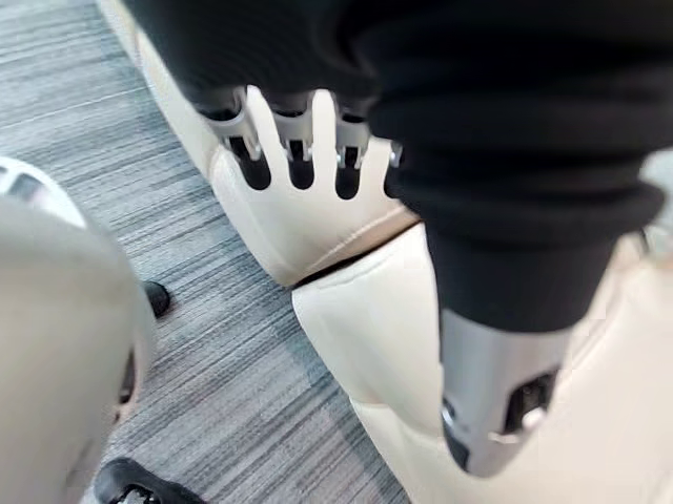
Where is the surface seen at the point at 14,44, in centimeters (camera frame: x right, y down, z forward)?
(-55.9, -36.8, 51.9)

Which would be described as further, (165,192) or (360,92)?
(165,192)

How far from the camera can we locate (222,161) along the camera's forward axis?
0.381 metres

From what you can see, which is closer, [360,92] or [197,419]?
[360,92]

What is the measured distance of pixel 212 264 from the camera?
1.861 ft

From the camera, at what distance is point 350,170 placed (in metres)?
0.158

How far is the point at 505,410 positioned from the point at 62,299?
182mm

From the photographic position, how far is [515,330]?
0.165ft

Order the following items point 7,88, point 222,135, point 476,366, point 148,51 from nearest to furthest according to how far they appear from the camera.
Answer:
point 476,366 → point 222,135 → point 148,51 → point 7,88

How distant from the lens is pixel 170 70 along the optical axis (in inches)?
2.77

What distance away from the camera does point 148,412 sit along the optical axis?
1.636 feet

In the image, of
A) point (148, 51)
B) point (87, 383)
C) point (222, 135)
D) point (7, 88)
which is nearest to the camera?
point (222, 135)

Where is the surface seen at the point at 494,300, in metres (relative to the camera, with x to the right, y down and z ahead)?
(0.023, 0.006, 0.048)

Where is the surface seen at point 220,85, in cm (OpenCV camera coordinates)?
(-2.8, -4.0, 7.2)

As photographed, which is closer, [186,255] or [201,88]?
[201,88]

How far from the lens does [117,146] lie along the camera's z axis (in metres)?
0.545

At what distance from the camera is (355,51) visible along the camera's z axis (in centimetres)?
4.5

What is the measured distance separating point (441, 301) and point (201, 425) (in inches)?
23.17

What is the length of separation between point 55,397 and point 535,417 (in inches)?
7.22

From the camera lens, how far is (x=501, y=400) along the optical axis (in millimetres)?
65

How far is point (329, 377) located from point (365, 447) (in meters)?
0.155

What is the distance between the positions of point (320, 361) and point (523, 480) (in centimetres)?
39.1

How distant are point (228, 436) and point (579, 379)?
514mm
